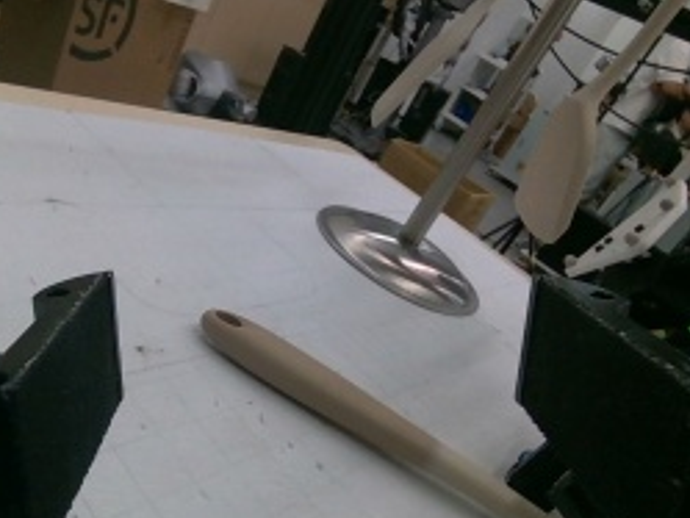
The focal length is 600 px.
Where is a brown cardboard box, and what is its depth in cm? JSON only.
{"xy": [90, 42], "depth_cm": 171.5}
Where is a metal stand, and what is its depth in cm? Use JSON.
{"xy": [383, 247], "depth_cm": 47.2}
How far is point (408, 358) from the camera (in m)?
0.358
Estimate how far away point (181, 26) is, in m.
1.968
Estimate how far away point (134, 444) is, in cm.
21.5
